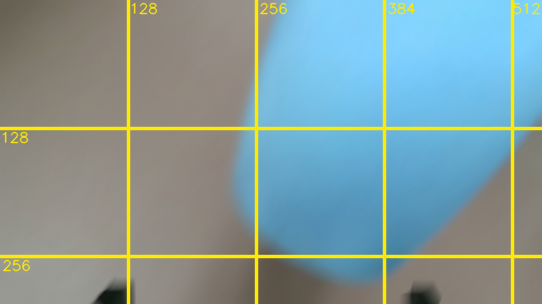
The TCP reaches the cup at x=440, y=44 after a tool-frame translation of 6.2 centimeters to the right, 9.0 centimeters up and 1.6 centimeters forward.
